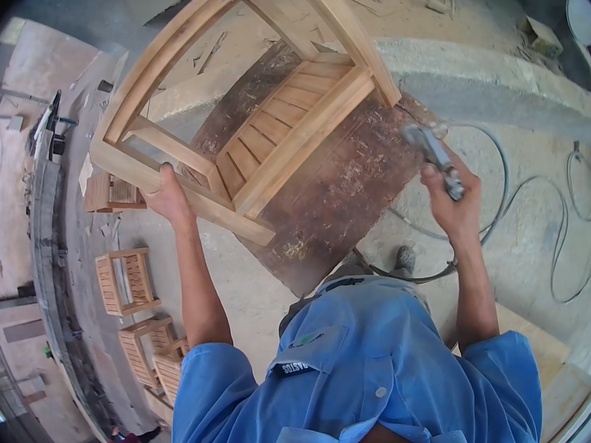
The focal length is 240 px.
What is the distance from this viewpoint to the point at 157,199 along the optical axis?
1.195ft

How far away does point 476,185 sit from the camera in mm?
216

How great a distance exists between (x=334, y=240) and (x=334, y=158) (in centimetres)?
24.3

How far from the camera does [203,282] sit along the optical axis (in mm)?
357

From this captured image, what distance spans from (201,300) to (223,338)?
0.072 metres

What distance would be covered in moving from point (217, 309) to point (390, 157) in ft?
1.936

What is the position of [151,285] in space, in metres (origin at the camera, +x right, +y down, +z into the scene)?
(-1.220, 0.528, 1.682)

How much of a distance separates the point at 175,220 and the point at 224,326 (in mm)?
195

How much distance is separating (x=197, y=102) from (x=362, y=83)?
0.965 metres

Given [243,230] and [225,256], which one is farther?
[225,256]

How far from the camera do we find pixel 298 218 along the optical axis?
72.4 cm

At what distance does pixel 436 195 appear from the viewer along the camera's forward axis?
23.7cm

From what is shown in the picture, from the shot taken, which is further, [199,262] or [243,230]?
[243,230]

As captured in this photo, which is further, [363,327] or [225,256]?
[225,256]

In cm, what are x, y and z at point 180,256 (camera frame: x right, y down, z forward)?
(-19.3, 5.6, 36.1)

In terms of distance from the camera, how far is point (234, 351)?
11.81 inches

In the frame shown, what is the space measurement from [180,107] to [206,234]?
84.9cm

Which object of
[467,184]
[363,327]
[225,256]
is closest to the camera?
[467,184]

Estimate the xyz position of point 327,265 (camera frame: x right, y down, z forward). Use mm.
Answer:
(95, 132, 692)

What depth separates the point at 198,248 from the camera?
1.266 feet

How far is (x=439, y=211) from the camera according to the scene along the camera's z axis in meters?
0.239

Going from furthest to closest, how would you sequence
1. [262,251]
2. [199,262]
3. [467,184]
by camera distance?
[262,251] > [199,262] > [467,184]

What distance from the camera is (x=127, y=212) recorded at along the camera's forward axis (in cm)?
187.4
